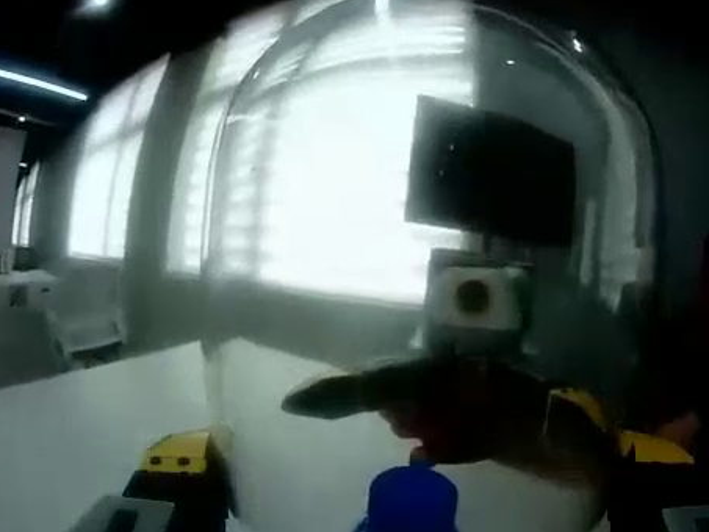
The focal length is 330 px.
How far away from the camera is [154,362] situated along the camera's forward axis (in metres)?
0.818

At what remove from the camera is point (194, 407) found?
59.5 centimetres

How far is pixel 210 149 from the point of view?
6.099 feet

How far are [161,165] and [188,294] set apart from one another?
1009 millimetres

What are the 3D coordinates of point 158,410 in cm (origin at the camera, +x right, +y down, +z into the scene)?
(-42.0, 27.6, 54.9)

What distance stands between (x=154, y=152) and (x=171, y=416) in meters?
2.285

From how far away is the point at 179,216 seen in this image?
1912mm

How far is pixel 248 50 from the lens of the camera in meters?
1.853

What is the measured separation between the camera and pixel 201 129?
1918mm

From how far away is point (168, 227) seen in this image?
194.7cm

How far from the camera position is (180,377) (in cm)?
74.1

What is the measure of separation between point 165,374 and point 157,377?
2.9 cm

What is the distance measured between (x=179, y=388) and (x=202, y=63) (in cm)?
242.5

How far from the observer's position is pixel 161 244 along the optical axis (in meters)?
1.958

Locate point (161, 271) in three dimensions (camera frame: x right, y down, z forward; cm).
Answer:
(-129.2, 0.6, 193.7)

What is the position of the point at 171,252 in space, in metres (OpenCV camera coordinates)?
(-1.196, -0.109, 1.914)
